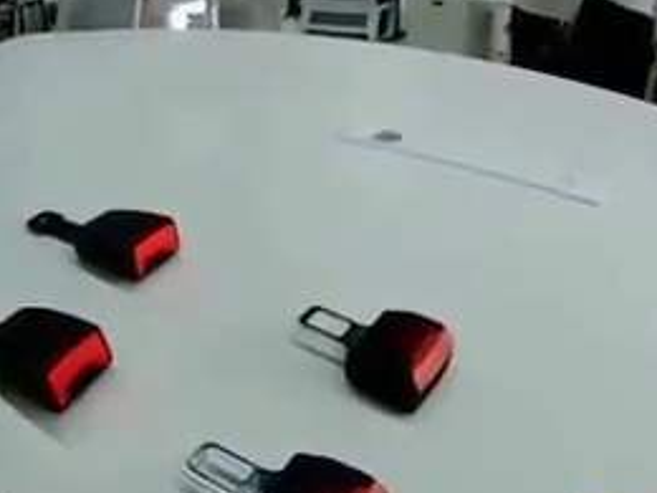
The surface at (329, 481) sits 20.0 centimetres from the camera.
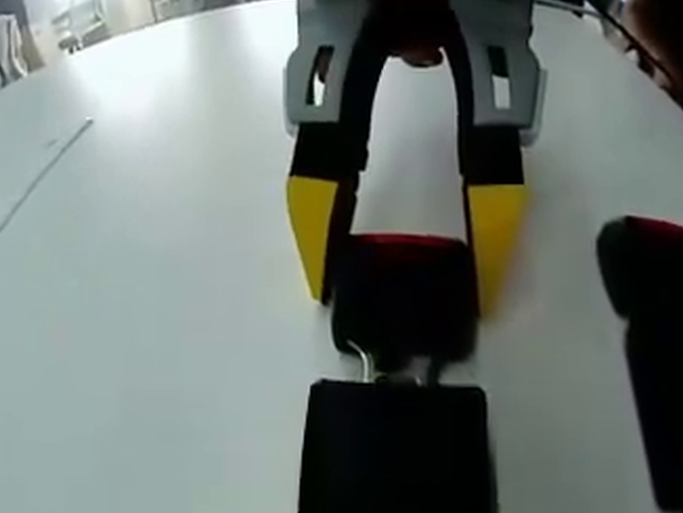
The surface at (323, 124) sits 16.9 centimetres from the camera.
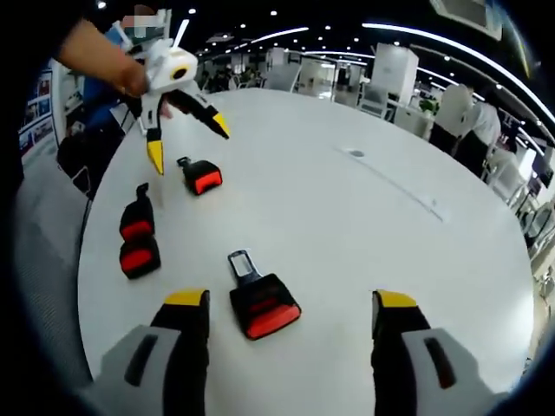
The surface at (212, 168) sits 26.0 centimetres from the camera.
